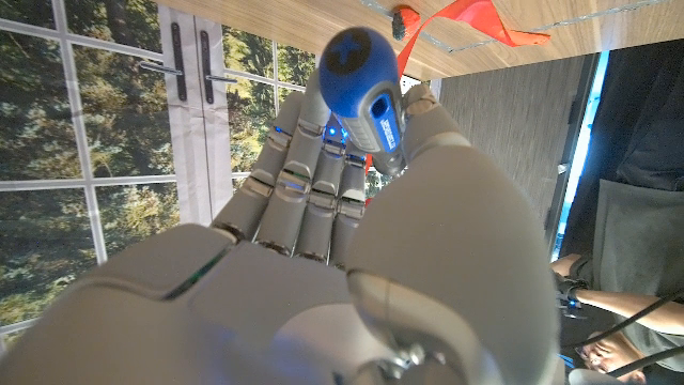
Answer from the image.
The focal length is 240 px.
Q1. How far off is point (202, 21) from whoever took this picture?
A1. approx. 456 millimeters

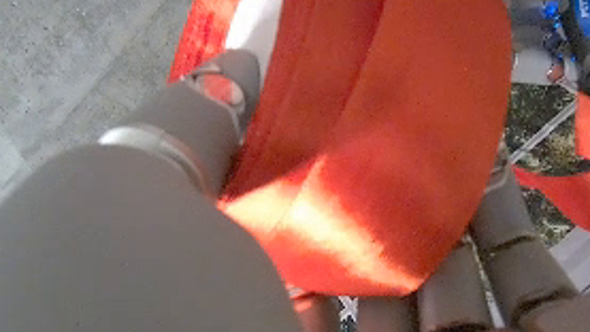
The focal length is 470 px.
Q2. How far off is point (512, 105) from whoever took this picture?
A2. approx. 664 millimeters

